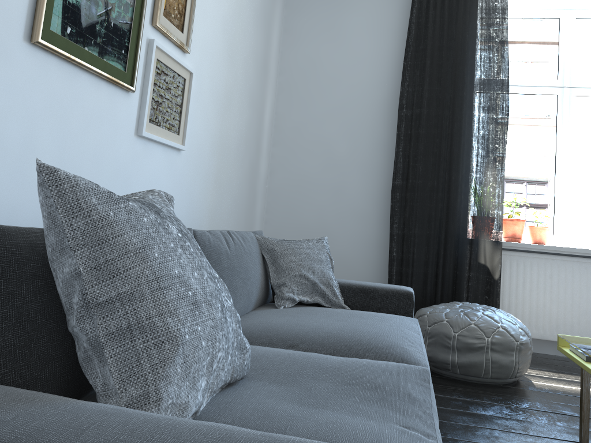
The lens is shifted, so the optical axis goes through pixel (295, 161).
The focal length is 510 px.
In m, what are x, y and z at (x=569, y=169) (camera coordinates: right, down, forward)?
(2.21, 0.07, 4.10)

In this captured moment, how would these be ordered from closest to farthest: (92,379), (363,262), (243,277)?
1. (92,379)
2. (243,277)
3. (363,262)

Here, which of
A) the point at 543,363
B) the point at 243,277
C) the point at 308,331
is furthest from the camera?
the point at 543,363

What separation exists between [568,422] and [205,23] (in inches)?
101

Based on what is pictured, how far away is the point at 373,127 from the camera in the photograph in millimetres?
3979

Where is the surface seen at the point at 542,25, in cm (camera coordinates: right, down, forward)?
(209, -115, 430)

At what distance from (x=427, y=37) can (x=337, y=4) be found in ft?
2.68

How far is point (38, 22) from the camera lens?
57.0 inches

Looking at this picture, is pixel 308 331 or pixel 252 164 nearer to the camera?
pixel 308 331

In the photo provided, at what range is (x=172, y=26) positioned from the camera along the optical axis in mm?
2282

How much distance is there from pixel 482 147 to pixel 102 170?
2760 millimetres

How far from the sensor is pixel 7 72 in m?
1.37

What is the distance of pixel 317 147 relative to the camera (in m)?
4.05

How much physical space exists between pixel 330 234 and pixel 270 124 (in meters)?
1.00

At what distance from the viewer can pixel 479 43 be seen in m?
3.76

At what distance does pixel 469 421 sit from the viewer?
2.16m

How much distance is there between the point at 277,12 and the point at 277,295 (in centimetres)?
249

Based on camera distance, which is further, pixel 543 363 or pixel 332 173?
pixel 332 173

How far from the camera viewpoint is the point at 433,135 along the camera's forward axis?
3746mm

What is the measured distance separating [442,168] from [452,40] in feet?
3.18

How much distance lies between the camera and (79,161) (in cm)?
171

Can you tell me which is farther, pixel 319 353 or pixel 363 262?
pixel 363 262

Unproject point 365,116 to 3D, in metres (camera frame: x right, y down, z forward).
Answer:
(0.55, -0.35, 4.01)
